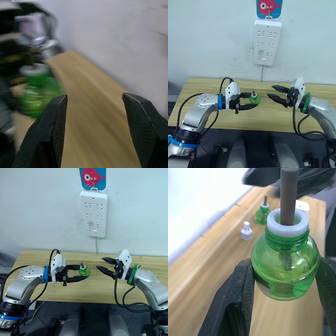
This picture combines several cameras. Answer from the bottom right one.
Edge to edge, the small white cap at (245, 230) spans 3 cm.
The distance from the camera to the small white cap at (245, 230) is 33 cm.
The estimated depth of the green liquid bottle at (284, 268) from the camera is 7 cm.
